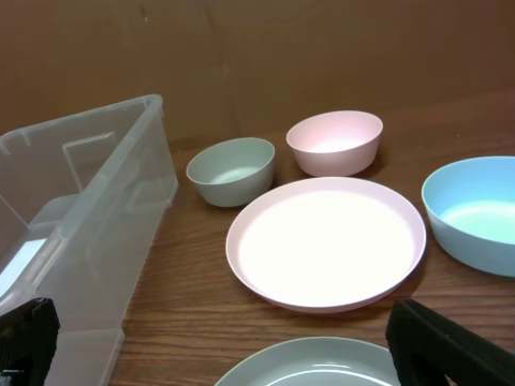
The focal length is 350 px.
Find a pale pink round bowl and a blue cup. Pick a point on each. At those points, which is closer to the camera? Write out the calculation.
Pale pink round bowl: at (332, 139), depth ≈ 50.0 cm
Blue cup: at (494, 196), depth ≈ 33.3 cm
Compare the depths: 33.3 < 50.0
Answer: blue cup
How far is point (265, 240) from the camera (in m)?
0.379
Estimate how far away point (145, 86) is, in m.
0.608
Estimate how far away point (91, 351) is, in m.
0.271
